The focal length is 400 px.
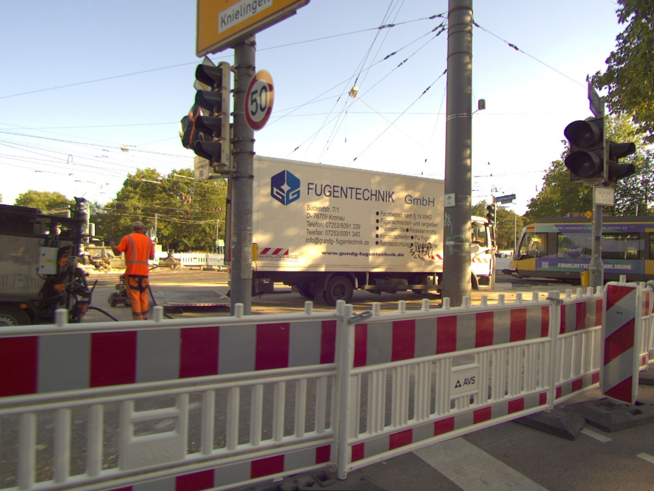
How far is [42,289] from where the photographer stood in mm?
5775

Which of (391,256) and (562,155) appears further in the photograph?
(391,256)

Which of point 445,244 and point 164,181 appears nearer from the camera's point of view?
point 445,244

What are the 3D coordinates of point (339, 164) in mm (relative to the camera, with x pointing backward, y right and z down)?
(-10023, 312, -1922)

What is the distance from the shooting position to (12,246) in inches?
223

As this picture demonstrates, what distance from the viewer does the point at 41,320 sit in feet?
18.7

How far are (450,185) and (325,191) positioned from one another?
119 inches

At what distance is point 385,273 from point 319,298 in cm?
200

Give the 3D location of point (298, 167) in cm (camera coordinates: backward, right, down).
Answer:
(-952, -68, -176)

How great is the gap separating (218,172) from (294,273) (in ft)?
19.3

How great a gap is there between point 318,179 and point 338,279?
247cm

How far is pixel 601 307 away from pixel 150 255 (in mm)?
6618

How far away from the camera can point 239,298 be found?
4.61 metres

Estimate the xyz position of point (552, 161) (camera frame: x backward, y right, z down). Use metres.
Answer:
(-53.32, 29.46, -10.55)

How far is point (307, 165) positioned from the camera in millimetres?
9659

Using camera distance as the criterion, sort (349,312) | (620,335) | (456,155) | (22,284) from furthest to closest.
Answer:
1. (456,155)
2. (349,312)
3. (22,284)
4. (620,335)

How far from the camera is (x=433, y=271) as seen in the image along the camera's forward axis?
11.7 metres

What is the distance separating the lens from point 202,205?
76413mm

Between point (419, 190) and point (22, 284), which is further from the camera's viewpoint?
point (419, 190)

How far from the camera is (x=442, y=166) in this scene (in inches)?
390

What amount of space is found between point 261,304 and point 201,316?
71.0 inches

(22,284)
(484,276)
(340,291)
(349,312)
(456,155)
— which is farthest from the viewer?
(484,276)

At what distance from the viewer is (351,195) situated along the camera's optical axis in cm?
1020
